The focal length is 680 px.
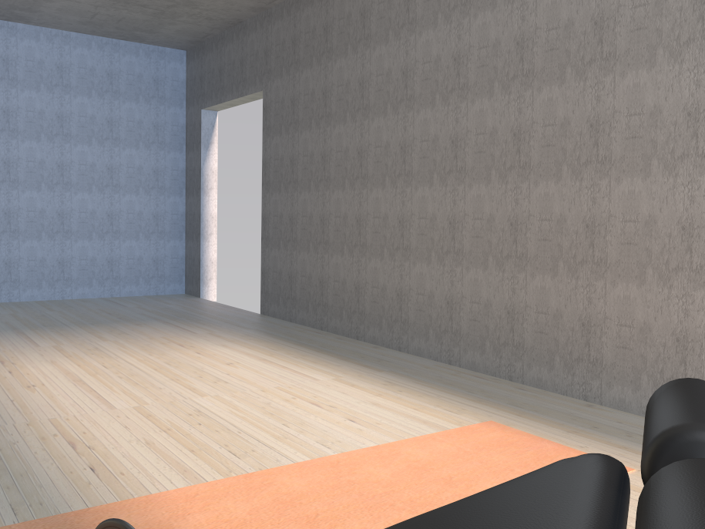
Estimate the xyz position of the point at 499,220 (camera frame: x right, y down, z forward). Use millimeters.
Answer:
(844, -254, 3914)

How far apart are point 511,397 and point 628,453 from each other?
34.4 inches

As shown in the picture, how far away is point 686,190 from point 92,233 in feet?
19.8

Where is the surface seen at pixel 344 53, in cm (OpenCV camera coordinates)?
(-6, -159, 515)

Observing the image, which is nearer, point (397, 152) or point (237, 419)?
point (237, 419)

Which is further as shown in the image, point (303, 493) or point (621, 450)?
point (621, 450)

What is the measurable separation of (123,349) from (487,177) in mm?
2614

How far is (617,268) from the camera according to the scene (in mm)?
3297

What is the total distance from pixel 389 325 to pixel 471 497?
161 inches

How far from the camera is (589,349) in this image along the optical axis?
3435 mm

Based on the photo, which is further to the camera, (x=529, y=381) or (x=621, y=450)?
(x=529, y=381)

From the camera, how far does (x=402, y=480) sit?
235 cm

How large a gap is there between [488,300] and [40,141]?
16.9ft

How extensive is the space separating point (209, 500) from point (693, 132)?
2484mm

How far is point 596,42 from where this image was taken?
11.0ft

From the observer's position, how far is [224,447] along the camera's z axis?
8.74 ft

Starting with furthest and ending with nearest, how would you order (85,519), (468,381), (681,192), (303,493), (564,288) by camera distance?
(468,381)
(564,288)
(681,192)
(303,493)
(85,519)

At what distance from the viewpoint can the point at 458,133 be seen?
4.18 meters

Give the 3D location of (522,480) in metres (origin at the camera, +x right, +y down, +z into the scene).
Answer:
(0.16, 0.21, 0.66)

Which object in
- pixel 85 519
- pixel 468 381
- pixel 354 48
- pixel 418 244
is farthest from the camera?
pixel 354 48

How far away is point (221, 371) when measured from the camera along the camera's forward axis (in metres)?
3.98

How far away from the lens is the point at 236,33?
668cm

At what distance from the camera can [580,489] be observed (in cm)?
54
